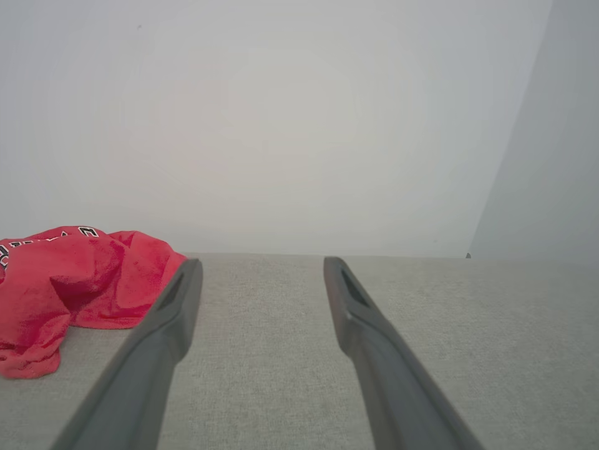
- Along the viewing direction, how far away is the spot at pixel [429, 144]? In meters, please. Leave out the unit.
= 0.674
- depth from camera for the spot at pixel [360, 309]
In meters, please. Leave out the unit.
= 0.081
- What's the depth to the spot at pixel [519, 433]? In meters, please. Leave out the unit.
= 0.245
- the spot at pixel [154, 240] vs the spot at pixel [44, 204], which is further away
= spot at pixel [44, 204]
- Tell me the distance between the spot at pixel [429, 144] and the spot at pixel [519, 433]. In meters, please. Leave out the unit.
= 0.550
